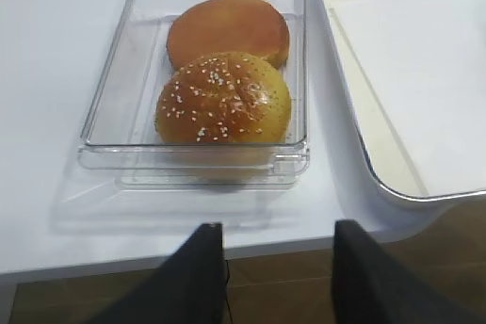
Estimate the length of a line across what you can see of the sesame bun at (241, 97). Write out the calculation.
True span ≈ 8.7 cm
Endpoints: (159, 97), (290, 97)
Span in the image = 290 - 159 = 131 px
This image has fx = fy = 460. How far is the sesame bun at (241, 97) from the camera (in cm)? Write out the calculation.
Distance from the camera = focal length × true span / span in the image = 460 × 8.7 / 131 = 30.5 cm
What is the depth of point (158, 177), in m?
0.308
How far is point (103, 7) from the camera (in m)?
0.418
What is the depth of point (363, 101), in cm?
33.7
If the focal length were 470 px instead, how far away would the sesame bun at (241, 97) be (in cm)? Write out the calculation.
Distance from the camera = focal length × true span / span in the image = 470 × 8.7 / 131 = 31.2 cm
